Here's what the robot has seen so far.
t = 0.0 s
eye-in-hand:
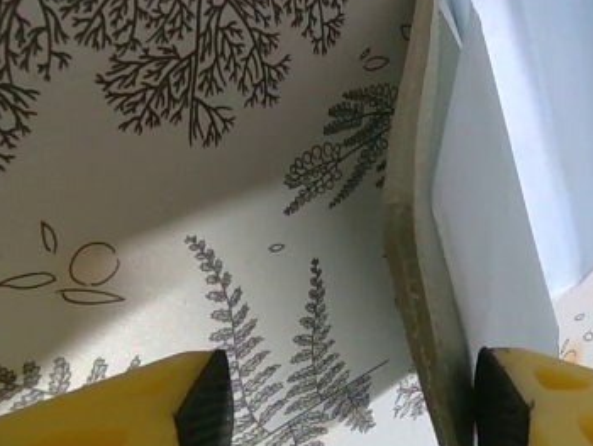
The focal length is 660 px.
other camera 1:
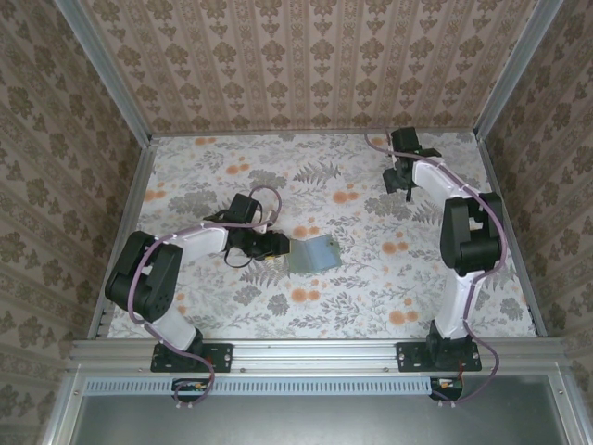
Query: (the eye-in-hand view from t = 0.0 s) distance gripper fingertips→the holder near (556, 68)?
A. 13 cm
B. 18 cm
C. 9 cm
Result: C
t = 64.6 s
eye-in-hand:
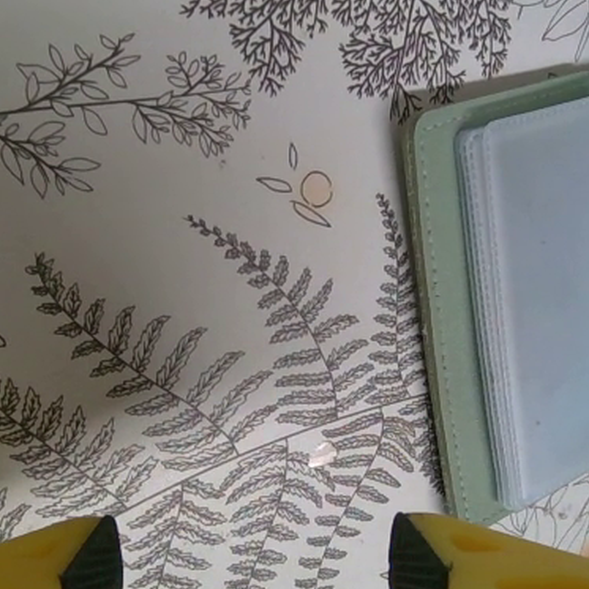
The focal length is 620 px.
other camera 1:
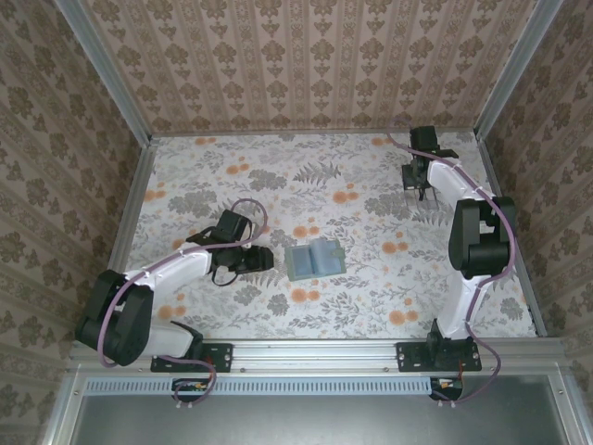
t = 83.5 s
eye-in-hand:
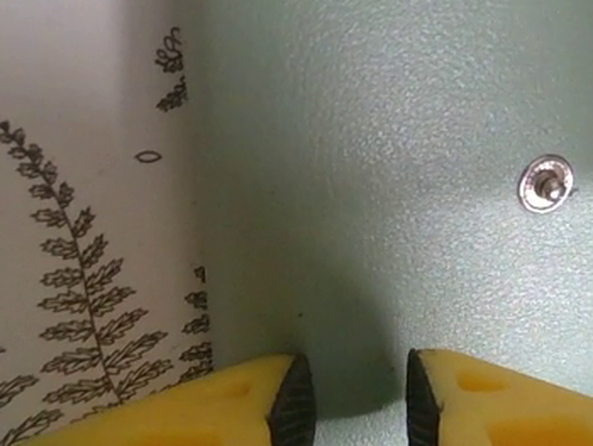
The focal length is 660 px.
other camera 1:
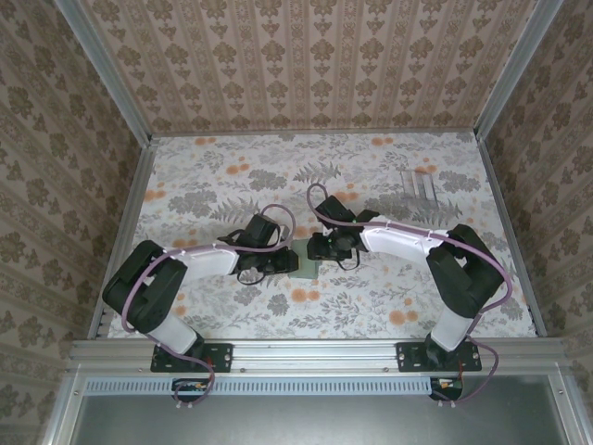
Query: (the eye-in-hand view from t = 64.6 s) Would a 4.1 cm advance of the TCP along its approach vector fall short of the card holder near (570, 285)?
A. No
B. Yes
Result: B
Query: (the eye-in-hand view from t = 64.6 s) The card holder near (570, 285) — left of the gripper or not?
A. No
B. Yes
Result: A
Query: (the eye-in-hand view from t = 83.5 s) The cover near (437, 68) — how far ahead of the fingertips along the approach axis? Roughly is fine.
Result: 1 cm
